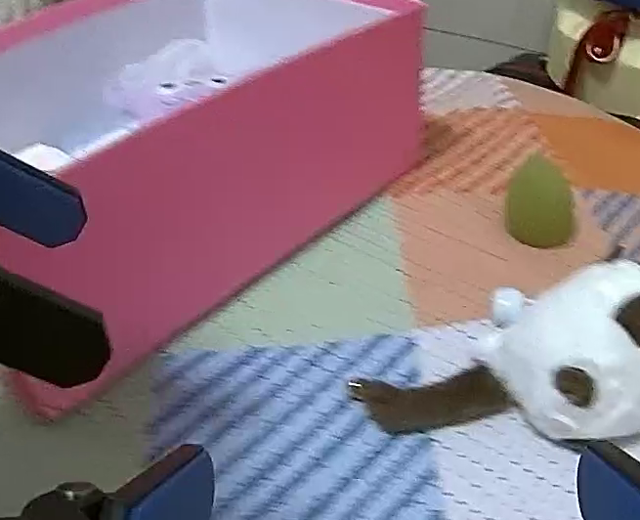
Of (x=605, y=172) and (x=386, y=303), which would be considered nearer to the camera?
(x=386, y=303)

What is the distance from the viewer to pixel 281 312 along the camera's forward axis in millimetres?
364

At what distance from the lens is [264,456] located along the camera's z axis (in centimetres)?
29.2

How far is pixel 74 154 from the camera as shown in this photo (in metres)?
0.489

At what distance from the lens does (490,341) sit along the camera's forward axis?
319mm

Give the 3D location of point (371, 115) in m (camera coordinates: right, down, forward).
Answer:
(0.028, -0.080, 0.402)

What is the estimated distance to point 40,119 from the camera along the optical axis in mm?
459

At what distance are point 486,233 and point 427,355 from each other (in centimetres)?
10.7

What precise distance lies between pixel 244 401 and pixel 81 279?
90 mm

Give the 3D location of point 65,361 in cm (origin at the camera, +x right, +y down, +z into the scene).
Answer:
(-5.3, 2.0, 14.4)

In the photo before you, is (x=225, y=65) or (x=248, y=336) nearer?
(x=248, y=336)

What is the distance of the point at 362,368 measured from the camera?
0.331m

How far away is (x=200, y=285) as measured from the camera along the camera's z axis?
0.346 metres

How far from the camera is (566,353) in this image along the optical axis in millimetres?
266

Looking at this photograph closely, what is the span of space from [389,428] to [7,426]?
0.173 m

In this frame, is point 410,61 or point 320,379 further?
point 410,61

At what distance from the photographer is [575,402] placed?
0.263 m

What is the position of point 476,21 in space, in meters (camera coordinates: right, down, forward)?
(0.238, -0.375, 1.077)

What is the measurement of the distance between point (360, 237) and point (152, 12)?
0.771 feet

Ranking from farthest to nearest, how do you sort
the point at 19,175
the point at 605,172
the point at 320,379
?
the point at 605,172
the point at 320,379
the point at 19,175

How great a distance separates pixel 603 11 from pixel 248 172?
60.6 centimetres

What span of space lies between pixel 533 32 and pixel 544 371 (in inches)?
34.94

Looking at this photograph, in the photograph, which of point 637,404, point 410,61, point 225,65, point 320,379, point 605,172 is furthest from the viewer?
point 225,65
